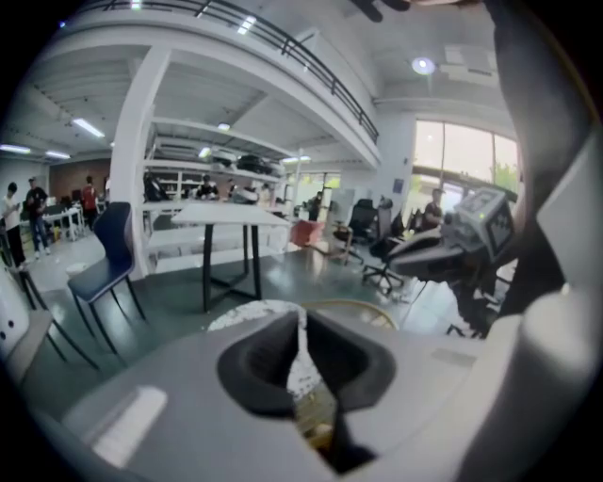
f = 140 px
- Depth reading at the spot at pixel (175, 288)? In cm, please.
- Estimated at 104.8 cm.
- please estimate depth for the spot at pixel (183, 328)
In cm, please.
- Maybe 73.8 cm.
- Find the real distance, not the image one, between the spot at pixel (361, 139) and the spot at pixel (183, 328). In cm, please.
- Roughly 420.5 cm.
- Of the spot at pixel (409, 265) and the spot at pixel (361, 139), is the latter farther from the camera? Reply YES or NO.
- YES
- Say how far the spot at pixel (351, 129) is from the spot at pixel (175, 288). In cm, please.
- Estimated: 381.4 cm.
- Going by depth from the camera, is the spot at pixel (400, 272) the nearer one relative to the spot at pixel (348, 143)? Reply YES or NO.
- YES
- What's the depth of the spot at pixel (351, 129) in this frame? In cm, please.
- Estimated at 240.5 cm.
